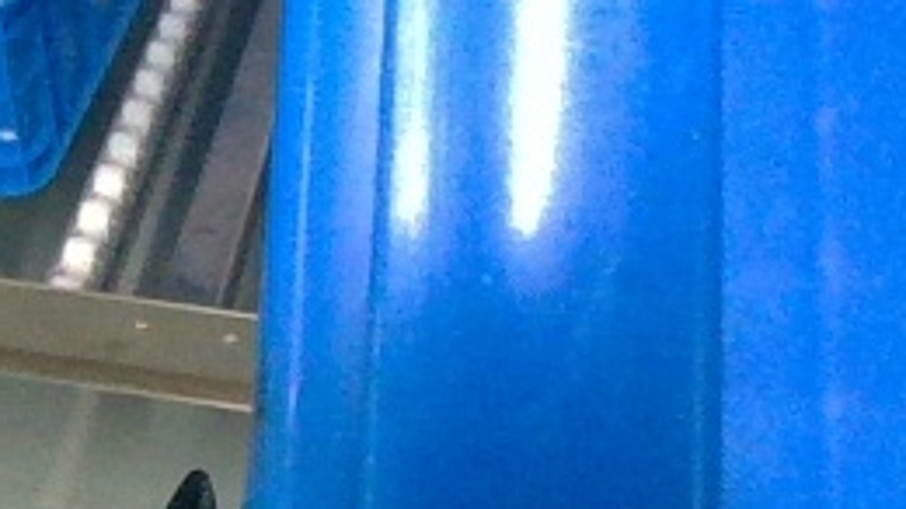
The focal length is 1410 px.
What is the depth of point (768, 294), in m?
0.214
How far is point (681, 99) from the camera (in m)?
0.067
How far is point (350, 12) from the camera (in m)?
0.070
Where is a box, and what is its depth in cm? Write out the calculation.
Location: (500, 200)
Opposite edges: (277, 163), (716, 163)
Apparent size = 716 − 277 = 439 px
Real size ≈ 2.1 cm
Depth = focal length × real size / apparent size = 1410 × 2.1 / 439 = 6.7 cm
